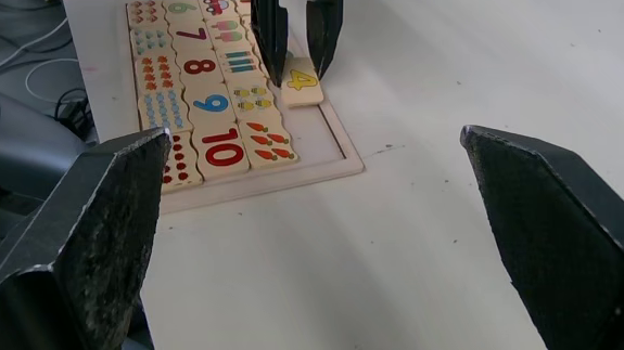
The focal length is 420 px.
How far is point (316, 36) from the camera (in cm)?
27.5
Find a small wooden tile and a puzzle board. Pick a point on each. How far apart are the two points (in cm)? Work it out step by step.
Small wooden tile: at (219, 147), depth ≈ 24.1 cm
Puzzle board: at (241, 145), depth ≈ 24.5 cm
Gap across the image ≈ 1.2 cm
Depth gap = 24.5 − 24.1 = 0.4 cm
Straight-line distance = √(gap across the image² + depth gap²) = √(1.2² + 0.4²) = 1.3 cm
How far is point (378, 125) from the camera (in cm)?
27.0
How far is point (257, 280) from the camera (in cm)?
19.5
